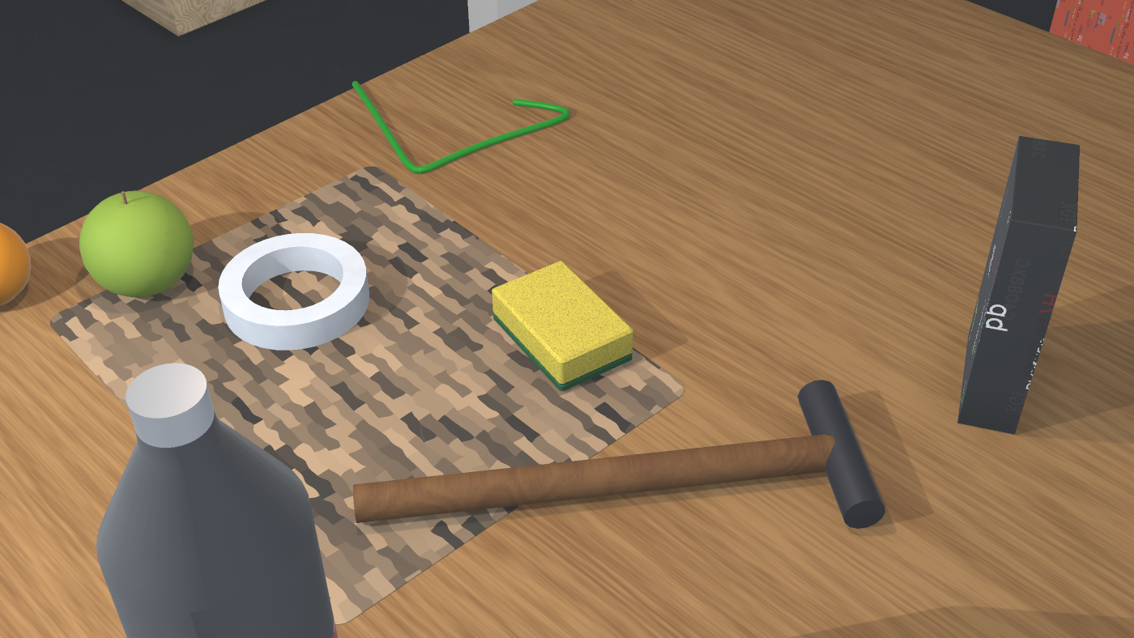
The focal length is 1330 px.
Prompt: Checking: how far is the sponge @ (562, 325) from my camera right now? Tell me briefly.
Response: About 95.4 centimeters.

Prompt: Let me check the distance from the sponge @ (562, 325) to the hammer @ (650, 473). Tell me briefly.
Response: roughly 14.6 centimeters

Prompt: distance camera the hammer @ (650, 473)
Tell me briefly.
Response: Roughly 85.8 centimeters from the viewpoint.

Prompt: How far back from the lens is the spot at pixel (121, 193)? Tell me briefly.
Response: About 98.5 centimeters from the camera.

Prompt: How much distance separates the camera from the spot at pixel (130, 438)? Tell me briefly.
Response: The camera is 91.6 centimeters from the spot at pixel (130, 438).

